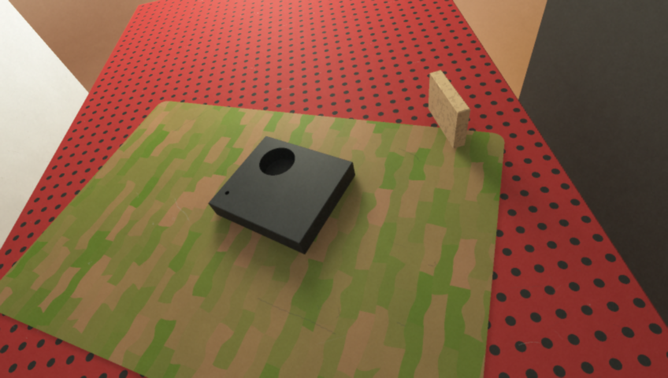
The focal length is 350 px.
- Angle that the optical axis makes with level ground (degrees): 51
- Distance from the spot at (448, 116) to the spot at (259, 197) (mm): 177
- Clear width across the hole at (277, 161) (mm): 34
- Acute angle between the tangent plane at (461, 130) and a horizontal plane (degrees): 90
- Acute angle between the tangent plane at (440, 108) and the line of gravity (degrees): 0
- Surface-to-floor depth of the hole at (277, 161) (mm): 15
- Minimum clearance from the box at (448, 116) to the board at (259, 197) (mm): 91
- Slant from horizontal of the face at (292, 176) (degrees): 0
